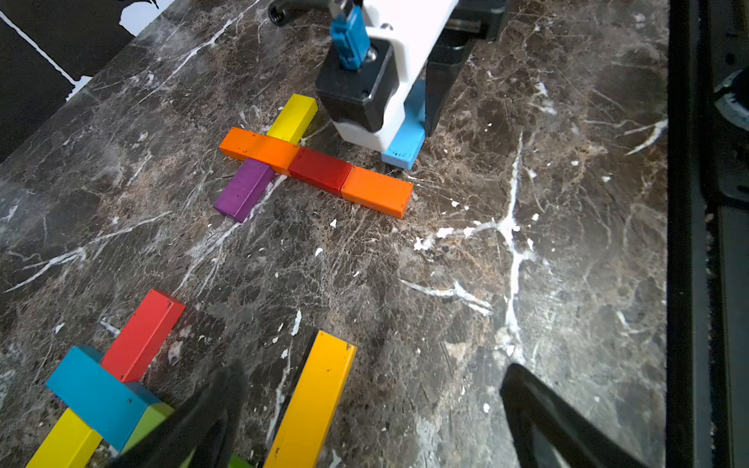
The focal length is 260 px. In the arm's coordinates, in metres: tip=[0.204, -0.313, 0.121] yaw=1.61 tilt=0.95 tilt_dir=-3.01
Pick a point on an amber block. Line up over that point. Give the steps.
Amber block: pixel (313, 400)
Going straight down, the gripper lands at: (387, 373)
Error right in the picture ≈ -0.049 m
Error up in the picture ≈ -0.015 m
Picture right, in the arm's axes = (cos(yaw), sin(yaw)) = (cos(1.61), sin(1.61)) = (-0.039, 0.999)
Picture up, in the arm's axes = (-sin(yaw), cos(yaw)) = (-0.999, -0.039)
Move = error right * picture right + error up * picture up = -0.049 * (-0.039, 0.999) + (-0.015) * (-0.999, -0.039) = (0.017, -0.048) m
Goal = tip + move = (0.204, -0.313) + (0.017, -0.048) = (0.221, -0.361) m
Length of the move = sqrt(0.017^2 + (-0.048)^2) = 0.051 m
Lined up before moving (within 0.02 m)? 0.051 >= 0.02, so no
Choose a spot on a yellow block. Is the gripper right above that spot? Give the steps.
Yellow block: pixel (291, 117)
Going straight down, the gripper lands at: (387, 373)
Error right in the picture ≈ -0.094 m
Error up in the picture ≈ 0.230 m
Picture right, in the arm's axes = (cos(yaw), sin(yaw)) = (cos(1.61), sin(1.61)) = (-0.039, 0.999)
Picture up, in the arm's axes = (-sin(yaw), cos(yaw)) = (-0.999, -0.039)
Move = error right * picture right + error up * picture up = -0.094 * (-0.039, 0.999) + 0.230 * (-0.999, -0.039) = (-0.226, -0.103) m
Goal = tip + move = (0.204, -0.313) + (-0.226, -0.103) = (-0.022, -0.416) m
Length of the move = sqrt((-0.226)^2 + (-0.103)^2) = 0.248 m
Lined up (within 0.02 m)? 0.248 >= 0.02, so no
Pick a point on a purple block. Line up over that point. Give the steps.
Purple block: pixel (242, 188)
Going straight down, the gripper lands at: (387, 373)
Error right in the picture ≈ -0.133 m
Error up in the picture ≈ 0.149 m
Picture right, in the arm's axes = (cos(yaw), sin(yaw)) = (cos(1.61), sin(1.61)) = (-0.039, 0.999)
Picture up, in the arm's axes = (-sin(yaw), cos(yaw)) = (-0.999, -0.039)
Move = error right * picture right + error up * picture up = -0.133 * (-0.039, 0.999) + 0.149 * (-0.999, -0.039) = (-0.144, -0.139) m
Goal = tip + move = (0.204, -0.313) + (-0.144, -0.139) = (0.060, -0.452) m
Length of the move = sqrt((-0.144)^2 + (-0.139)^2) = 0.200 m
Lined up before moving (within 0.02 m)? 0.200 >= 0.02, so no
